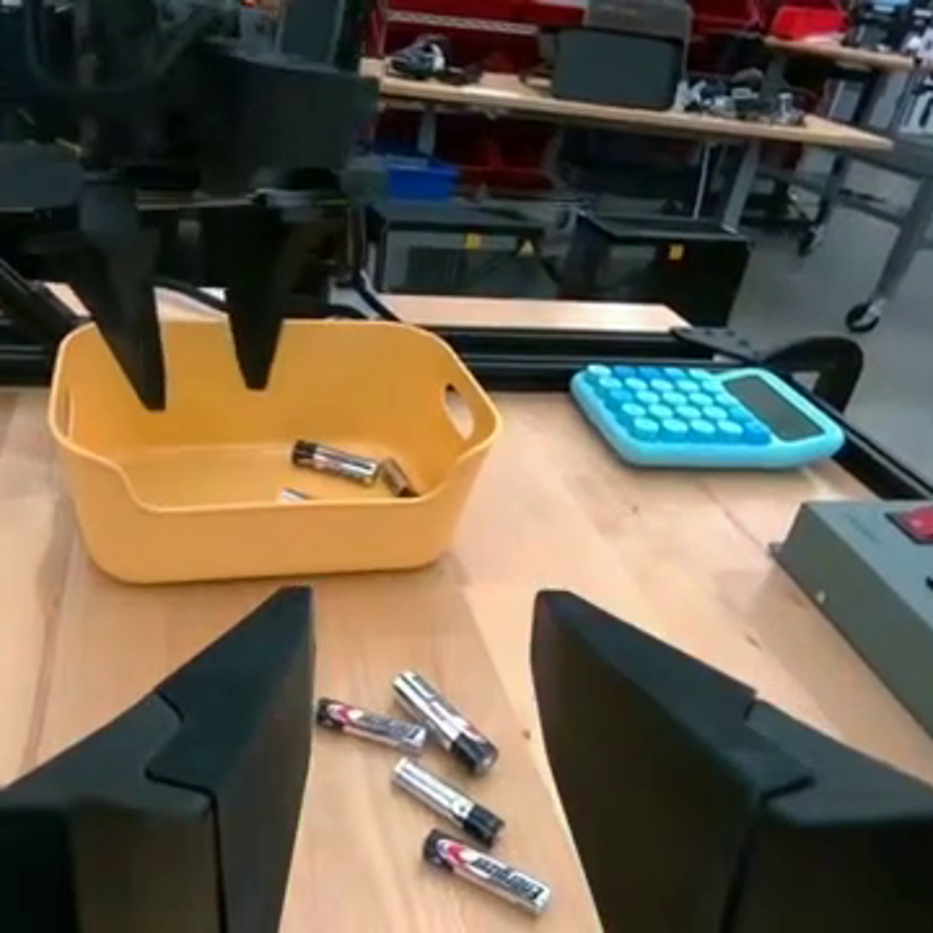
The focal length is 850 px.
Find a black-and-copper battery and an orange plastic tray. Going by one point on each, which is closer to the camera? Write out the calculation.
Black-and-copper battery: at (462, 812), depth ≈ 29.4 cm
Orange plastic tray: at (180, 470), depth ≈ 46.6 cm
Depths: 29.4 < 46.6
Answer: black-and-copper battery
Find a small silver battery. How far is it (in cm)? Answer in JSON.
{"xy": [320, 457], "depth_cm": 47.9}
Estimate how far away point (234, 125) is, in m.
0.28
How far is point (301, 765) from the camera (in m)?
0.09
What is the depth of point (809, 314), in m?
3.25
